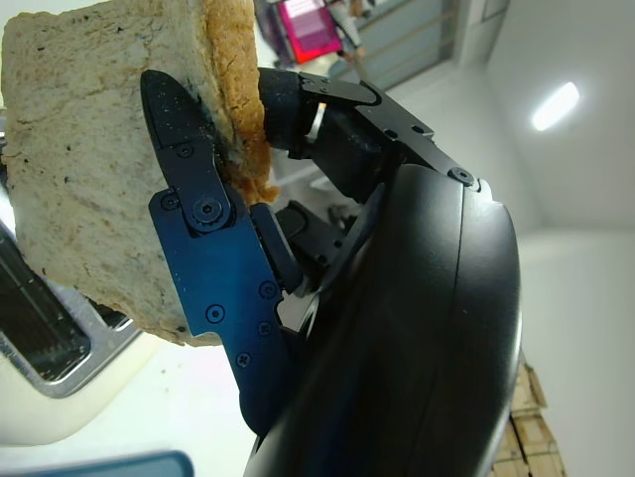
| farther target (pixel (195, 249), pixel (96, 384)) | pixel (96, 384) |
| pixel (199, 165) distance from lens | 8 cm |
| range pixel (410, 232) to pixel (96, 384) | 19 cm |
| pixel (410, 232) depth value | 6 cm |
| sensor-to-pixel (263, 251) distance | 7 cm |
| pixel (205, 251) depth estimate | 7 cm |
